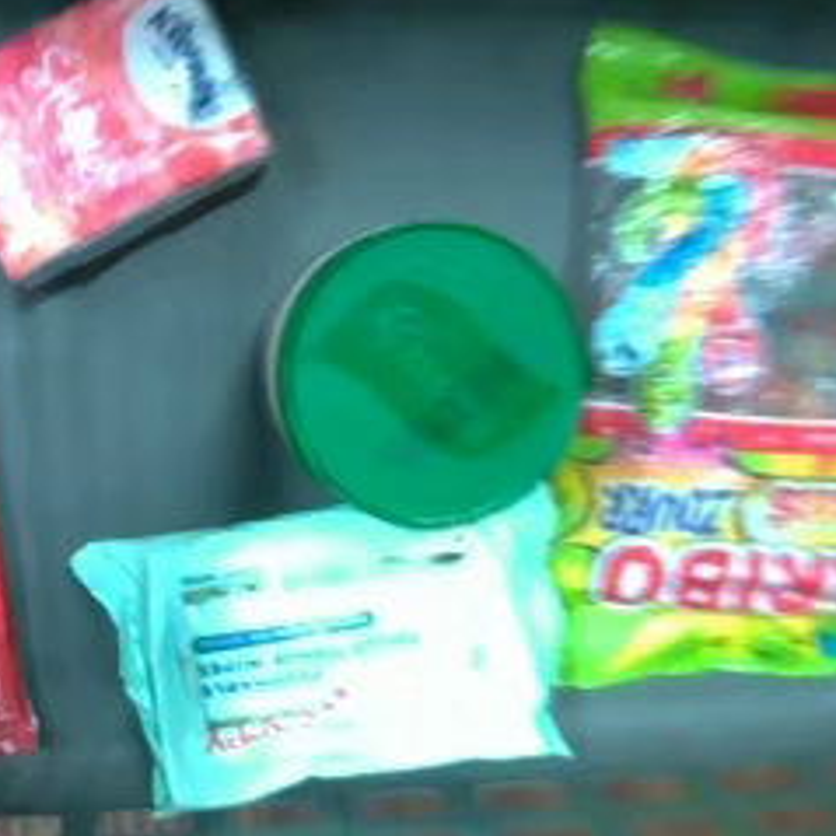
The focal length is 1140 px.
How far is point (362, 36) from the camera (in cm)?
30.4
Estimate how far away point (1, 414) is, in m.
0.313
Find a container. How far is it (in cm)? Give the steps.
Position in the image: (424, 341)
Edge pixels: (267, 376), (585, 376)
Size in pixels = 585 − 267 = 318 px
True size ≈ 6.8 cm
Depth = focal length × true size ÷ size in pixels = 1140 × 6.8 ÷ 318 = 24.4 cm
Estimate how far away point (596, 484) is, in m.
0.316
